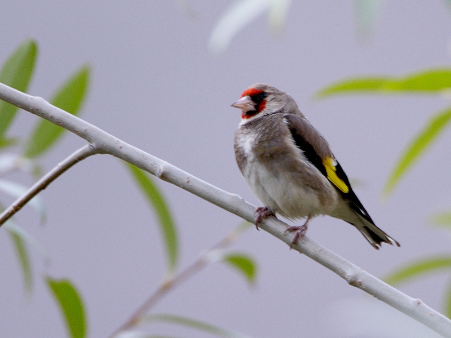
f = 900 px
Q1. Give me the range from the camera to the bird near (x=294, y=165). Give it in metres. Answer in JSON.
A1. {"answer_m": 0.516}

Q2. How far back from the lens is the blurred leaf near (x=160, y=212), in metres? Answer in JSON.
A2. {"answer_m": 0.494}

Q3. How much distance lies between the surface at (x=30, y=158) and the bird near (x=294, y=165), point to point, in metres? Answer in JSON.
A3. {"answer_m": 0.148}

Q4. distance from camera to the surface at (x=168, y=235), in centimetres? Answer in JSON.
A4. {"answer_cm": 49.7}

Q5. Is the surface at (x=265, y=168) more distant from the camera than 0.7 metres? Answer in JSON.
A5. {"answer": false}

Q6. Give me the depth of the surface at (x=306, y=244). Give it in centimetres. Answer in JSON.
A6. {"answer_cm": 41.2}

